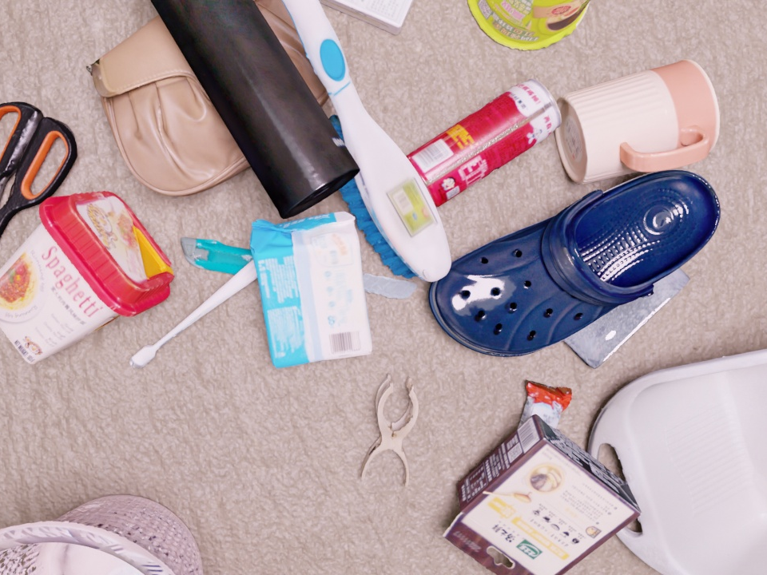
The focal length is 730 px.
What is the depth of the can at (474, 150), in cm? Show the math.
Edges: (423, 179), (552, 96)
Physical size ≈ 13.4 cm
Apparent size = √((552 − 423)² + (179 − 96)²) = 153 px
Depth = focal length × physical size ÷ apparent size = 730 × 13.4 ÷ 153 = 63.9 cm
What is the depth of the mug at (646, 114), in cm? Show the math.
Edges: (556, 145), (717, 100)
Physical size ≈ 13.9 cm
Apparent size = √((717 − 556)² + (145 − 100)²) = 167 px
Depth = focal length × physical size ÷ apparent size = 730 × 13.9 ÷ 167 = 60.8 cm
